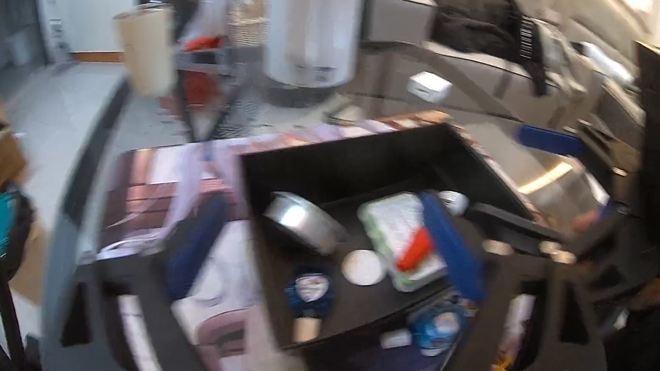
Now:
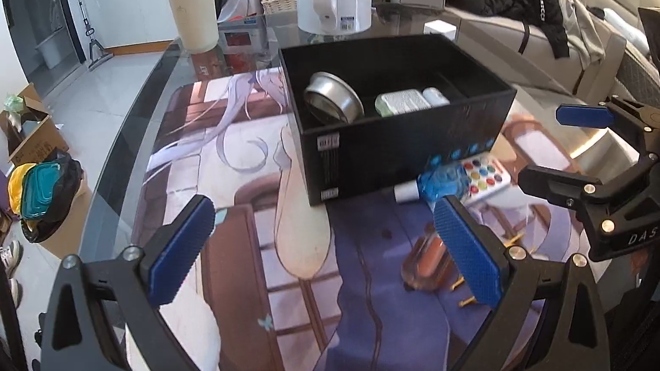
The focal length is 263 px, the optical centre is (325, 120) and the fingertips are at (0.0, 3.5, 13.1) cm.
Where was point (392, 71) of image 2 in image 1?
[381, 169]
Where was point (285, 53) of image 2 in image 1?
[242, 157]
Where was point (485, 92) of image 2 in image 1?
[491, 199]
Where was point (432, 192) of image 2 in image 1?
[424, 338]
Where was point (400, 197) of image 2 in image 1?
[386, 343]
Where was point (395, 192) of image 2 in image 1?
[380, 338]
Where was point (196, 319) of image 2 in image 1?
out of view
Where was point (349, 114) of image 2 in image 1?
[324, 245]
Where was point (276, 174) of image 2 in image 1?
[240, 311]
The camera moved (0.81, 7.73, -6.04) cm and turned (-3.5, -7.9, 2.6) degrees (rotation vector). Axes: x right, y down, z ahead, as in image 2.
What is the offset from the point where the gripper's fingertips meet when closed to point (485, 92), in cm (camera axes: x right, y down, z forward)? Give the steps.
In image 1: (491, 199)
Lens distortion: too large to triangulate
Depth ≈ 20.4 cm
Right of the camera ≈ 14.5 cm
Down from the camera ≈ -2.6 cm
From the fingertips = (right, down, depth) - fingertips = (14.5, -2.6, 20.4) - (0.0, 3.5, 13.1) = (14.5, -6.1, 7.3) cm
Between the fingers? no
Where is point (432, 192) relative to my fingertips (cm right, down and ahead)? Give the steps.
In image 1: (424, 338)
Lens distortion: too large to triangulate
Depth ≈ 17.3 cm
Right of the camera ≈ 7.7 cm
Down from the camera ≈ 5.2 cm
From the fingertips = (right, down, depth) - fingertips = (7.7, 5.2, 17.3) - (0.0, 3.5, 13.1) = (7.7, 1.7, 4.2) cm
Between the fingers? no
